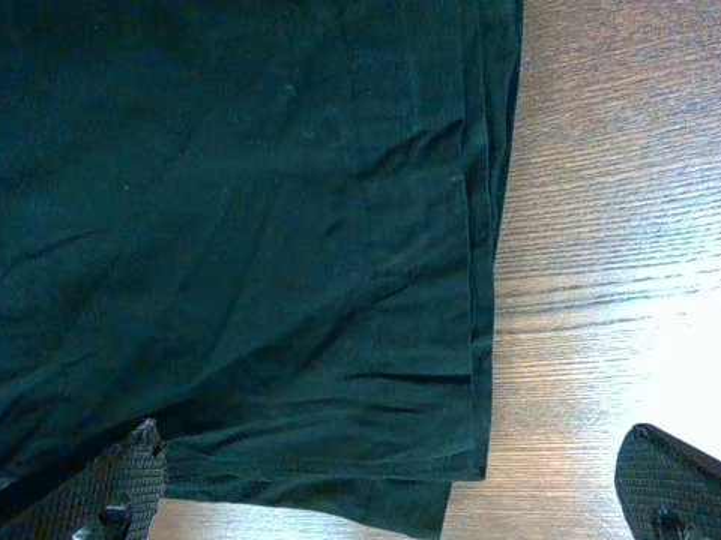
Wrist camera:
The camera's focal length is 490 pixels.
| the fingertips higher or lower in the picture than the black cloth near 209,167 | lower |
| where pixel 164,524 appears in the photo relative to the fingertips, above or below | below |
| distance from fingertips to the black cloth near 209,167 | 191mm |
